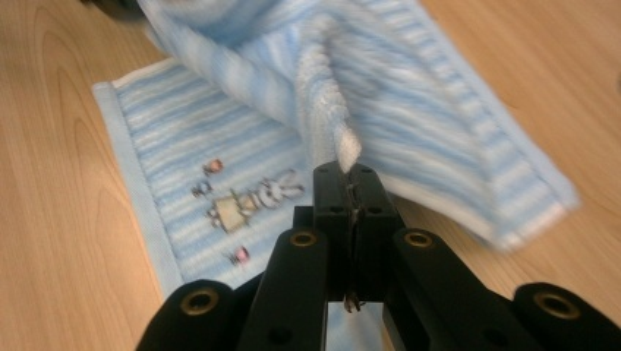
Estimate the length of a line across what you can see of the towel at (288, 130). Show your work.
Real span ≈ 27.8 cm
Edge pixels: (116, 154), (497, 101)
Span in the image = √((497 - 116)² + (154 - 101)²) = 385 px
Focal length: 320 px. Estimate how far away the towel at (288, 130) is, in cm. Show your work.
Depth = focal length × real span / span in the image = 320 × 27.8 / 385 = 23.1 cm
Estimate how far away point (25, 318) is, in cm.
18.1
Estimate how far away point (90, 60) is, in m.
0.24
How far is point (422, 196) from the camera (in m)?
0.20
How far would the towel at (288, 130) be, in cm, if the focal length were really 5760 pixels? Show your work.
Depth = focal length × real span / span in the image = 5760 × 27.8 / 385 = 415.9 cm
